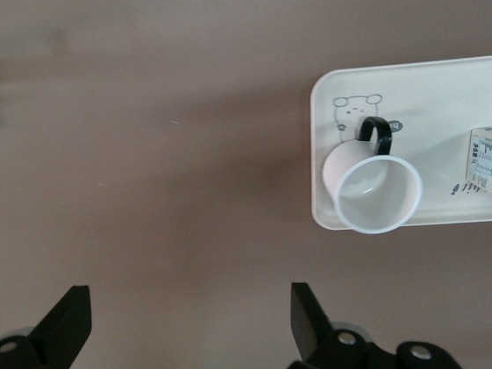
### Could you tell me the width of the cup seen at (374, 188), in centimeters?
8.8 cm

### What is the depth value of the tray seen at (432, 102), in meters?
0.421 m

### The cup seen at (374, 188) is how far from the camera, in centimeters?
46.2 cm

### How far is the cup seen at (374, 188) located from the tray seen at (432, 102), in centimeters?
12.9 cm

